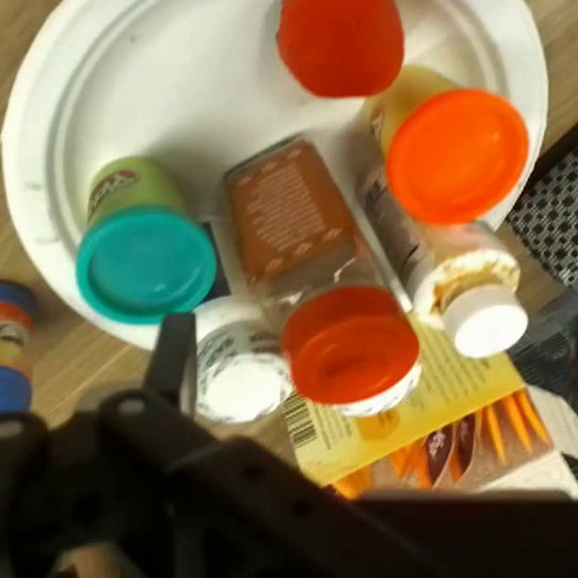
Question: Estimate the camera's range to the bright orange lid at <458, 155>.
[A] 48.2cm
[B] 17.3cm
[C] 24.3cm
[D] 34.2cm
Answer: [C]

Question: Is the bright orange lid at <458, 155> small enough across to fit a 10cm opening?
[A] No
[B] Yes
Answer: [B]

